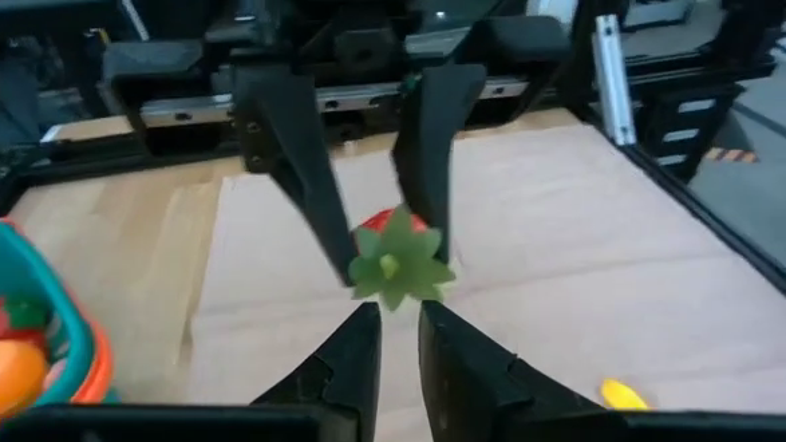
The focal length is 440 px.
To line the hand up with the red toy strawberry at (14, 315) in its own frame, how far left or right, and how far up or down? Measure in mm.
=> Left 285mm, down 112mm
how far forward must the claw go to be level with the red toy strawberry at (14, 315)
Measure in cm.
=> 20.2cm
